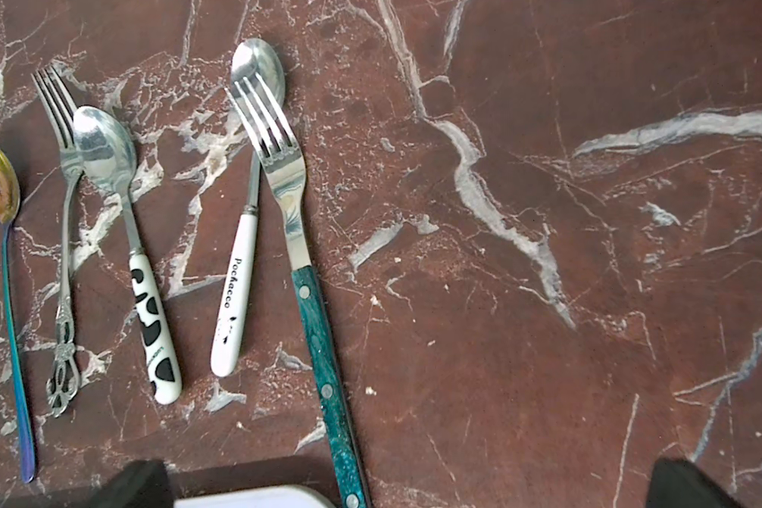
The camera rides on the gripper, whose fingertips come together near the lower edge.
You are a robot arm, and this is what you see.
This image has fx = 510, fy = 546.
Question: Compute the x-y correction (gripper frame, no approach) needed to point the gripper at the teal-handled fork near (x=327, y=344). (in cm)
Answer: left: 3.9 centimetres, down: 8.6 centimetres

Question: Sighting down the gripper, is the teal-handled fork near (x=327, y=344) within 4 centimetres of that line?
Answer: no

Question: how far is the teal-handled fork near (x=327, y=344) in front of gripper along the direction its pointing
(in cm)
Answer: 13.2 centimetres

